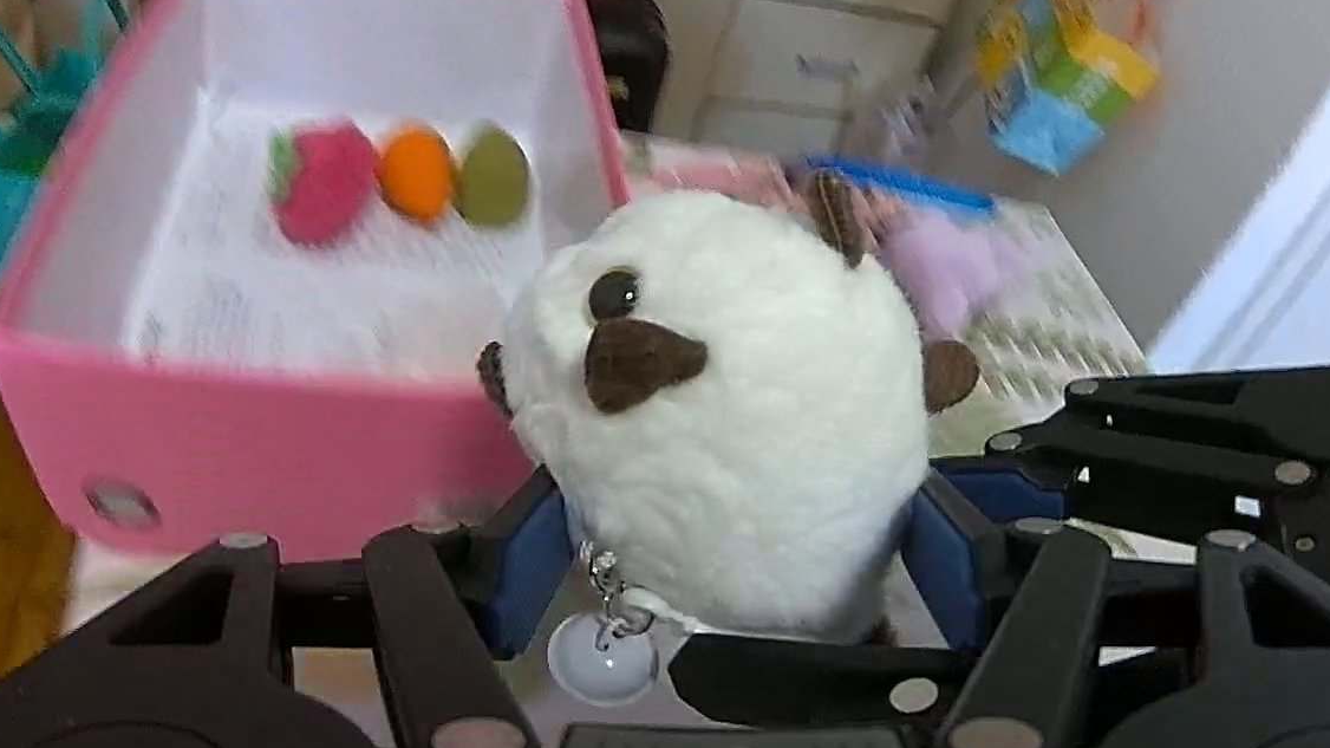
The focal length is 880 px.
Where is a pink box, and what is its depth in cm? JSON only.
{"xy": [199, 379], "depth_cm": 19.7}
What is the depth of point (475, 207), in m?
0.424
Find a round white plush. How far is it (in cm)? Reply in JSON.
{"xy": [756, 487], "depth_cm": 12.0}
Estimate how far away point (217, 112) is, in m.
0.422
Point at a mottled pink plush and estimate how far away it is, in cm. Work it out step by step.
Pixel: (953, 268)
Edge pixels: (901, 215), (989, 303)
Size in pixels = sqrt((989 - 901)^2 + (303 - 215)^2) = 124 px
Real size ≈ 6.6 cm
Distance from the camera = focal length * real size / size in pixels = 880 * 6.6 / 124 = 46.8 cm
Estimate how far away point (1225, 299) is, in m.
0.850
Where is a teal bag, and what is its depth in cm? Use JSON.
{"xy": [8, 161], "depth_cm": 75.4}
